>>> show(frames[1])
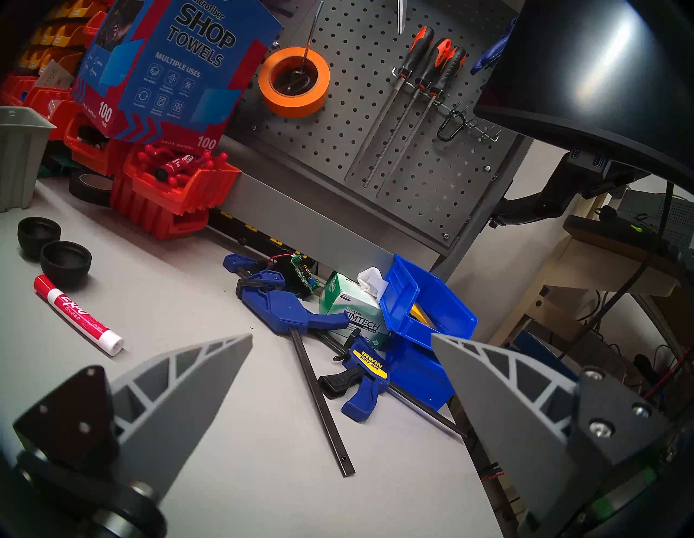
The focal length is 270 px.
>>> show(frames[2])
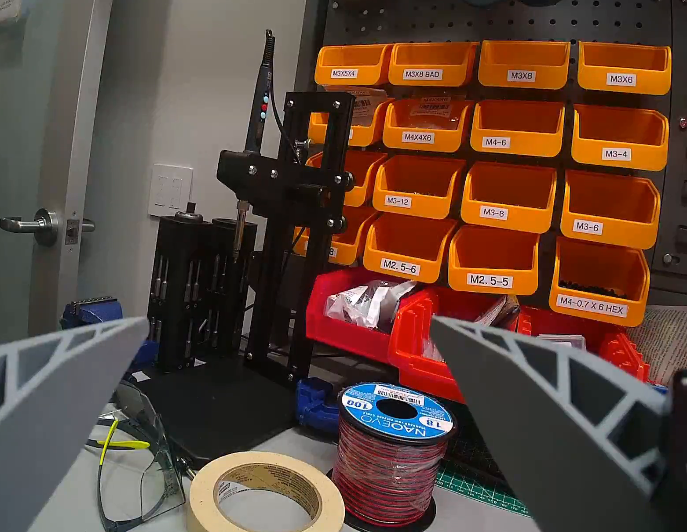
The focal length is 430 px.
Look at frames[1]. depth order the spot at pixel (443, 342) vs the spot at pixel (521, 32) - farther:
spot at pixel (521, 32)
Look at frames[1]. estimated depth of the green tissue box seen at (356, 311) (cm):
44.2
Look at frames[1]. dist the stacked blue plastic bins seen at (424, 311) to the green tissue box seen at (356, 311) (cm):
11.7
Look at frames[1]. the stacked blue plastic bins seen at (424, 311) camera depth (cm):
44.8
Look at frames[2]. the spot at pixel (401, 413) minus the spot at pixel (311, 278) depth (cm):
-12.4
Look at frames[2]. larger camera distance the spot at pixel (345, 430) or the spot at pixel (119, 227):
spot at pixel (119, 227)
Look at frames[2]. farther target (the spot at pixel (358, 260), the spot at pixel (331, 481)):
spot at pixel (358, 260)
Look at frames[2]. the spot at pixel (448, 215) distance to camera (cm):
49.8
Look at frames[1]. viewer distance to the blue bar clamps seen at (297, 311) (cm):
38.0
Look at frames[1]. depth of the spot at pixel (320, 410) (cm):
26.7
